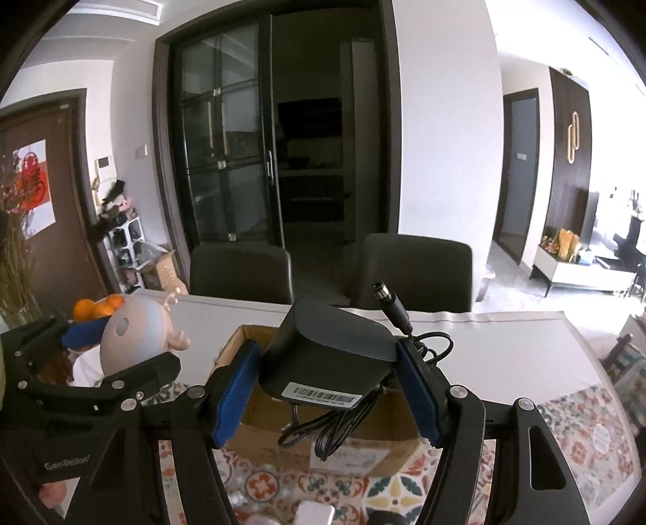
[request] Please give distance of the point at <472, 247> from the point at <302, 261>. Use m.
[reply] 1.57
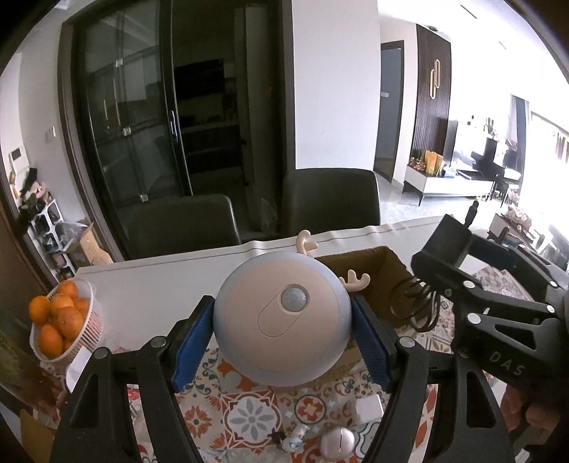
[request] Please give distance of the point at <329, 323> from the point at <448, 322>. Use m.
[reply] 0.46
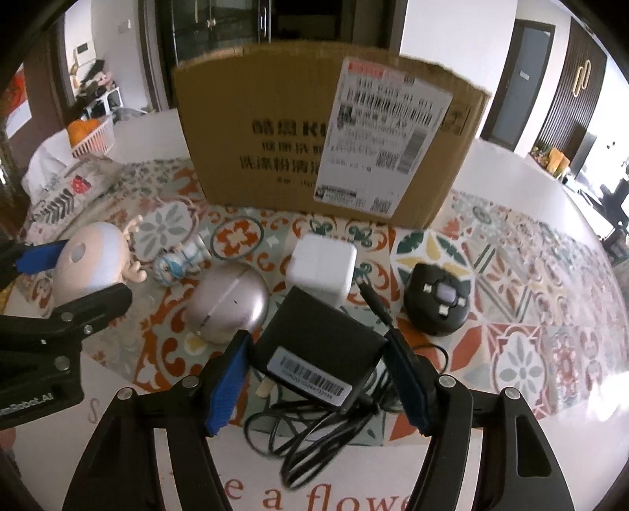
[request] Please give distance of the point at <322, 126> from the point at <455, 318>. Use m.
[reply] 0.17
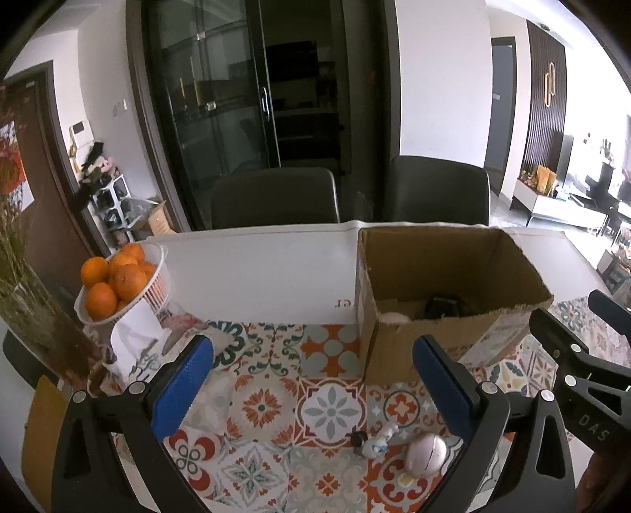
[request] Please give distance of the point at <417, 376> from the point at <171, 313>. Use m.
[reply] 0.38
